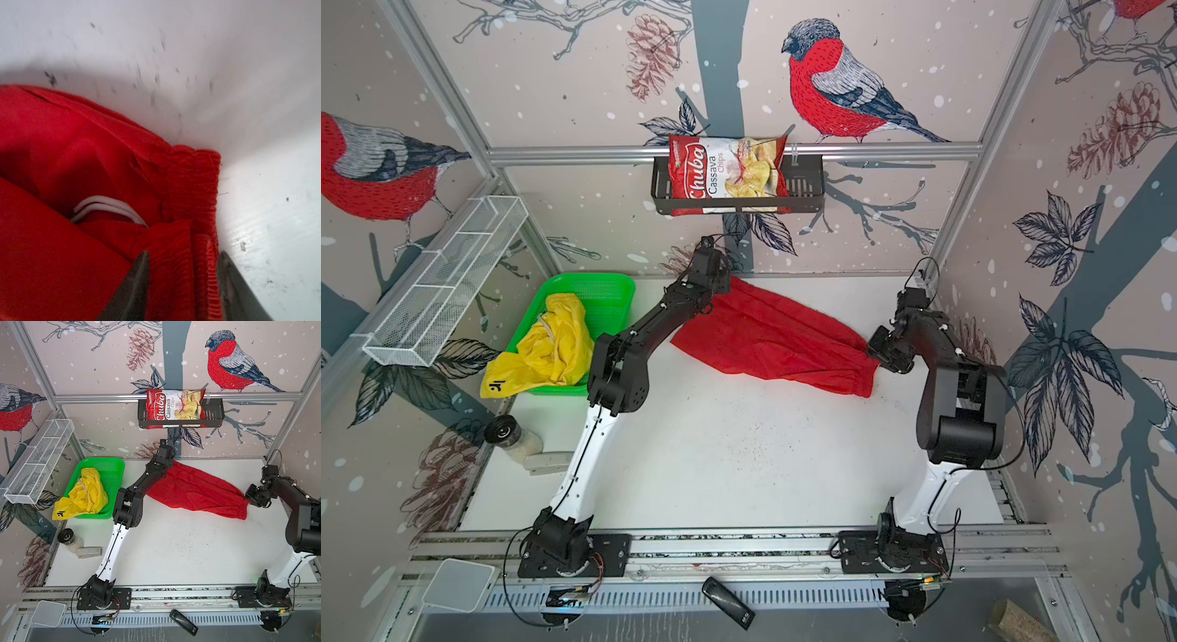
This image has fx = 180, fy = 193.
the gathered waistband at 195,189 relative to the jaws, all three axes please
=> Shift 0.010 meters right, 0.007 meters up and 0.049 meters forward.
